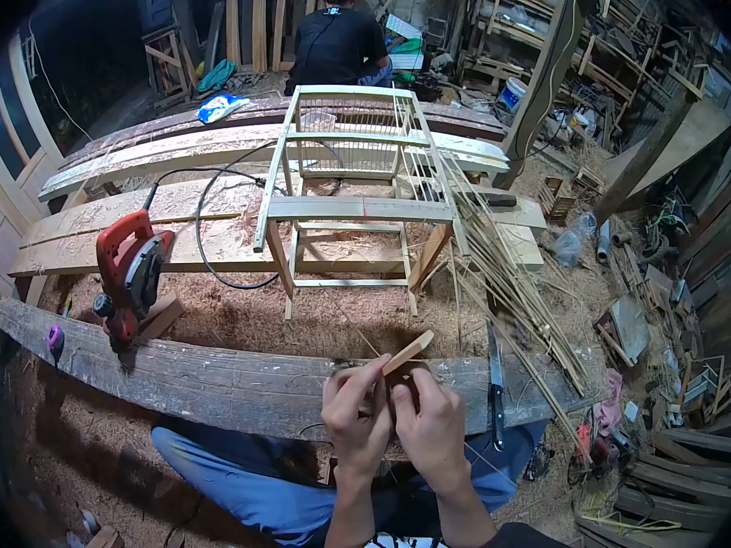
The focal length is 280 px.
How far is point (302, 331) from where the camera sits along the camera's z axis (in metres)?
0.839

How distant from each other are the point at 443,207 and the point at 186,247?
509 mm

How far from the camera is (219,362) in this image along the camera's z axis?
0.388m

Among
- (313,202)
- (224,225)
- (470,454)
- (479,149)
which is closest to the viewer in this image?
(313,202)

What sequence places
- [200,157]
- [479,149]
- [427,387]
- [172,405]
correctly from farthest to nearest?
[479,149], [200,157], [172,405], [427,387]

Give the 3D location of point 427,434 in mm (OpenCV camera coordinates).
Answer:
(59, 154, 233)

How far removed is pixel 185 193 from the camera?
565 mm

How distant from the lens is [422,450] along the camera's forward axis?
0.233 metres

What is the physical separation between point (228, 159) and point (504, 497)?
1035 mm

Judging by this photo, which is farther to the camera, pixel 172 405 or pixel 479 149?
pixel 479 149

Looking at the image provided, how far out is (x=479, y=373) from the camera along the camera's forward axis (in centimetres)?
41.5

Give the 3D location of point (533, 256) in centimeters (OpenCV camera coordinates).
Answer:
(39.0, -4.3, 56.9)

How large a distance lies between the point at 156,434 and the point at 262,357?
10.23 inches

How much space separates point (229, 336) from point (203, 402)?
0.467 meters

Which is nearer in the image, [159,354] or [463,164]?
[159,354]

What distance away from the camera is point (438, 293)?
1051mm

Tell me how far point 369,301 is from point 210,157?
684 millimetres

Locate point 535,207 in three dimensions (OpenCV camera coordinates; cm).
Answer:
(46.7, -18.4, 65.7)

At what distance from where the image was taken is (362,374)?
281 millimetres

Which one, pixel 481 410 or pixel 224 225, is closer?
pixel 481 410

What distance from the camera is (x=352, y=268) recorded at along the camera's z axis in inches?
37.84

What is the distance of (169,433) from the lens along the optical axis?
328 mm

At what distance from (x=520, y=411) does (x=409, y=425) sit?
0.874 feet
